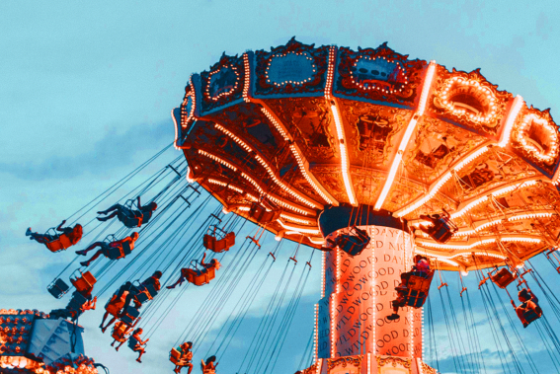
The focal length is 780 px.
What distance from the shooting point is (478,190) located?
18192mm

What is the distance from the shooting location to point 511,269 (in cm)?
2160

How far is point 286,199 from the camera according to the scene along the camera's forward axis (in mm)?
19418

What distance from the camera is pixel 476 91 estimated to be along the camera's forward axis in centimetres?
1583

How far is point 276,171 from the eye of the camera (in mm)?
18396

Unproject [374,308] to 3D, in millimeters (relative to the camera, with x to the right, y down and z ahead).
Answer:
(2056, 2632, 16692)

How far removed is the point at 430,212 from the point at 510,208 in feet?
7.01

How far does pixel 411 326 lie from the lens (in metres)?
16.8

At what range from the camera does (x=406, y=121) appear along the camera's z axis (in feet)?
53.6

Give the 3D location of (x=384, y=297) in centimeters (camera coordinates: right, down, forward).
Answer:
(229, 242, 1685)

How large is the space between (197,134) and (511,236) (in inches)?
342

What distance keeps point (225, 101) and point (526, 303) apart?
8.35 m

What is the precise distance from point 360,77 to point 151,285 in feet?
21.3

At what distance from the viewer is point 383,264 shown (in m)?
17.3

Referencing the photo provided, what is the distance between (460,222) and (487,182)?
184cm

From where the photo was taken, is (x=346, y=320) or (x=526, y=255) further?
(x=526, y=255)

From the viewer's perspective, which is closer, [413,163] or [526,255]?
[413,163]

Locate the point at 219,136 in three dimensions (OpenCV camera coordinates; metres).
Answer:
(-1.34, -1.14, 18.17)

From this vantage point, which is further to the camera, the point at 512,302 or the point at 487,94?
the point at 512,302

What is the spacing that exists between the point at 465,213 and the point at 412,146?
10.7ft

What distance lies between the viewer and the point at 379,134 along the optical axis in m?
16.9
